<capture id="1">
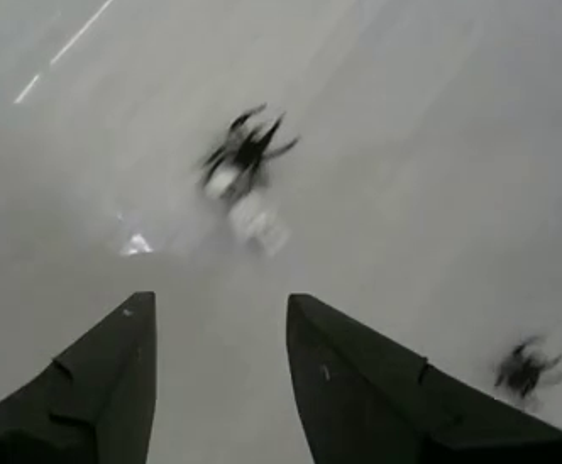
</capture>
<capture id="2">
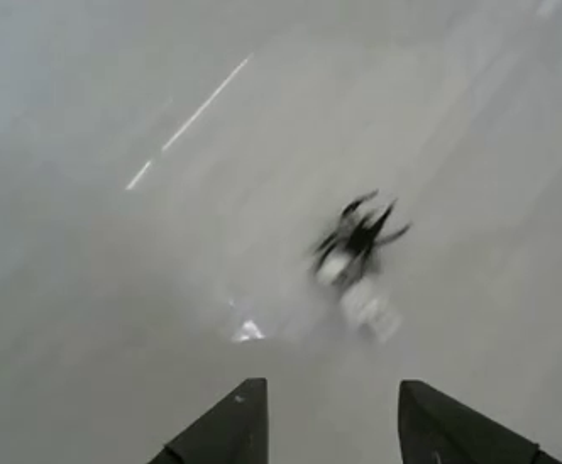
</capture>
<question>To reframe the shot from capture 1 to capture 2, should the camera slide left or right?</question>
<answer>left</answer>
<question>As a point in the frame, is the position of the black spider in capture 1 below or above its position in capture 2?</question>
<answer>above</answer>
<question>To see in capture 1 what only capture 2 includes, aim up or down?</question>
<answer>up</answer>
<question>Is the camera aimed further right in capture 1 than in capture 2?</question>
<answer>yes</answer>
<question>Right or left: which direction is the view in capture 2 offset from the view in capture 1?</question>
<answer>left</answer>
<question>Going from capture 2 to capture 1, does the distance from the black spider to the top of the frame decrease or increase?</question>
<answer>decrease</answer>
